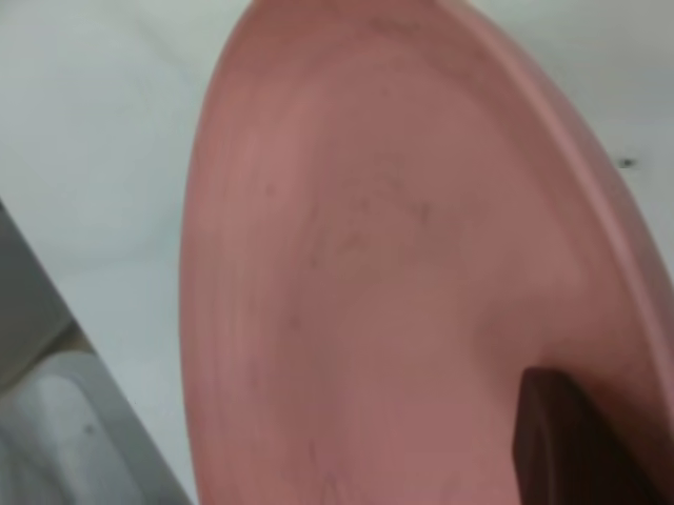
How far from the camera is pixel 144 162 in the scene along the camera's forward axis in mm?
334

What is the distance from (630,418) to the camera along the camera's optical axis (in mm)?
119

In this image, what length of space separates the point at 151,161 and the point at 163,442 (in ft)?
0.463

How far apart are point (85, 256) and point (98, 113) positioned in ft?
0.256

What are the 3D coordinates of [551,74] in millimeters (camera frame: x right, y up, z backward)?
(97, 82, -286)

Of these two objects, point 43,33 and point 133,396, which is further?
point 43,33

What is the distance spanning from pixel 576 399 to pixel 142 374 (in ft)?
0.810

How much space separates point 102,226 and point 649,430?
0.285 m

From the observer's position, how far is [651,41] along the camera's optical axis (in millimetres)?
276

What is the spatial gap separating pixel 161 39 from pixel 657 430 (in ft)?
1.022

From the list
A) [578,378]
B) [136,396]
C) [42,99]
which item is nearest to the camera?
[578,378]

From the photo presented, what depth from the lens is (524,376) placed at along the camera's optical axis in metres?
0.124

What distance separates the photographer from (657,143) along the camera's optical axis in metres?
0.270

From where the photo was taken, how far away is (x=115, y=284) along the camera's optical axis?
0.327 metres

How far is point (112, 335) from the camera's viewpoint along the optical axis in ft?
1.057

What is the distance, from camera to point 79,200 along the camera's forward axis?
0.341 m

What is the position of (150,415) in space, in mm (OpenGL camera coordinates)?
(-87, -76, -310)

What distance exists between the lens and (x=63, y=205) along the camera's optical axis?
1.124 ft

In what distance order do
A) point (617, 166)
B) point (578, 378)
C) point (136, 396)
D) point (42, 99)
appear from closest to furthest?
point (578, 378) → point (617, 166) → point (136, 396) → point (42, 99)

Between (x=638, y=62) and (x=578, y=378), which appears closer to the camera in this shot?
(x=578, y=378)

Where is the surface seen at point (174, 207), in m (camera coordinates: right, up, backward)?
(-0.080, 0.025, -0.325)

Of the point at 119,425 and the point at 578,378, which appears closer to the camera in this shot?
the point at 578,378

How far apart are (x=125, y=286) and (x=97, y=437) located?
36.4cm
